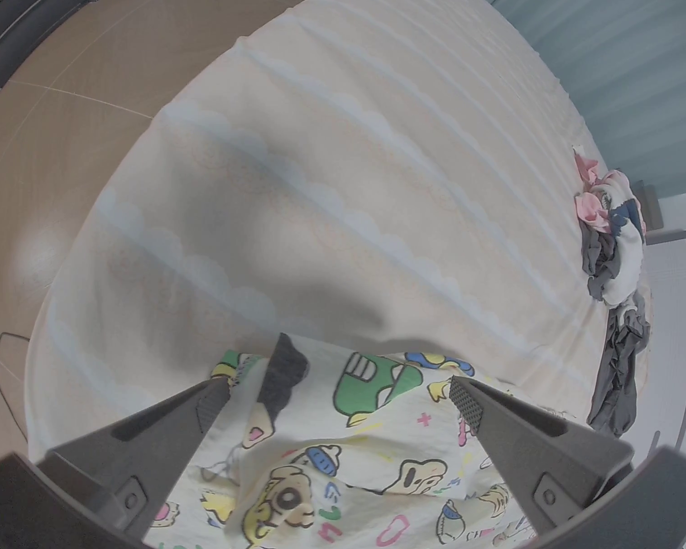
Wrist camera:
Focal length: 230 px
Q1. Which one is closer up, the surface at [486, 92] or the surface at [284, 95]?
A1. The surface at [284, 95]

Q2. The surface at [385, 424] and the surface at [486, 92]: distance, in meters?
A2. 0.389 m

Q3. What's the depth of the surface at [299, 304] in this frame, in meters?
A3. 0.129 m

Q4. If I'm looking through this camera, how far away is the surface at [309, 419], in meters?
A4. 0.095 m

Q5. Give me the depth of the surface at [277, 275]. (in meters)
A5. 0.126 m

